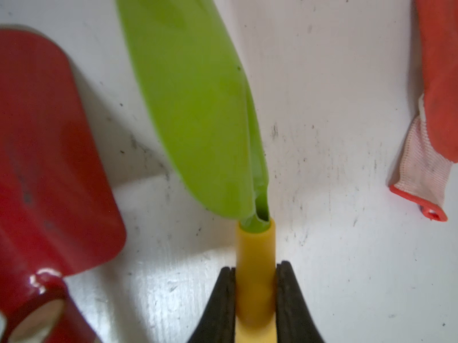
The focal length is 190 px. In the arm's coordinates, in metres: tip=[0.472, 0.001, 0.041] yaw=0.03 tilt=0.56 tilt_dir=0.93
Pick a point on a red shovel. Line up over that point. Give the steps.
Red shovel: at (47, 224)
Going straight down, the gripper lands at: (252, 277)
Offset right in the image ≈ -0.078 m
Offset up in the image ≈ 0.032 m
Image right, in the arm's axes = (cos(yaw), sin(yaw)) = (cos(0.03), sin(0.03)) = (1.000, 0.030)
Image up, in the arm's axes = (-sin(yaw), cos(yaw)) = (-0.030, 1.000)
Move = offset right × image right + offset up × image up = -0.078 × (1.000, 0.030) + 0.032 × (-0.030, 1.000) = (-0.079, 0.030) m
New position = tip + move = (0.472, 0.001) + (-0.079, 0.030) = (0.393, 0.031) m
Distance to move = √((-0.079)² + 0.030²) = 0.085 m
Lined up before the move (within 0.02 m)? 0.085 ≥ 0.02, so no
